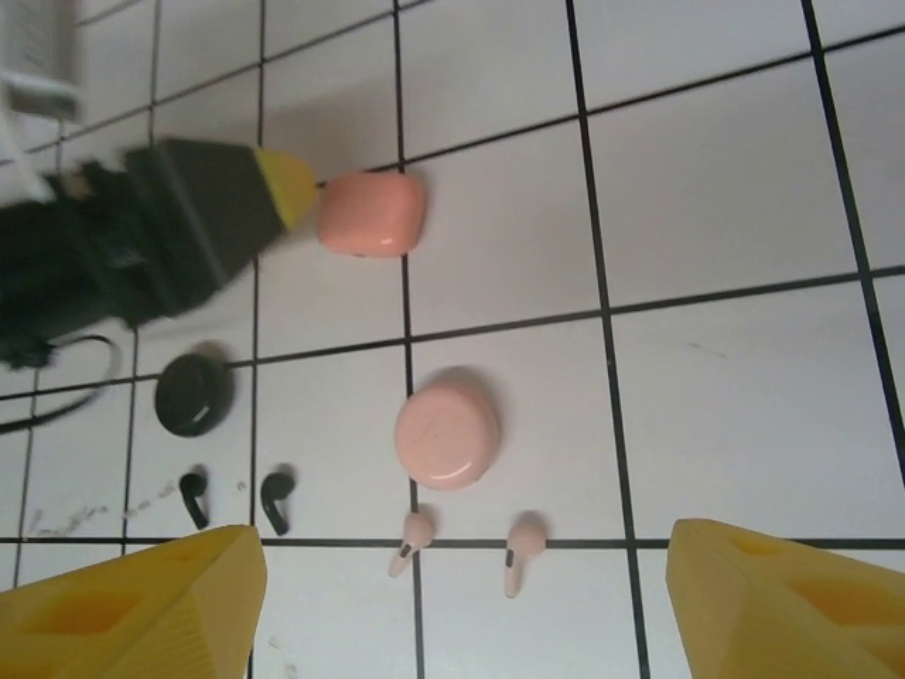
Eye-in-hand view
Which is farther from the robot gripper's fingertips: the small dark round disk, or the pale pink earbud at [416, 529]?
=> small dark round disk
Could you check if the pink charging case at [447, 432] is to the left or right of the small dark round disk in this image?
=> right
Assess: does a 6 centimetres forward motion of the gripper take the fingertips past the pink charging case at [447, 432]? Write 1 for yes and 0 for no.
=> 0
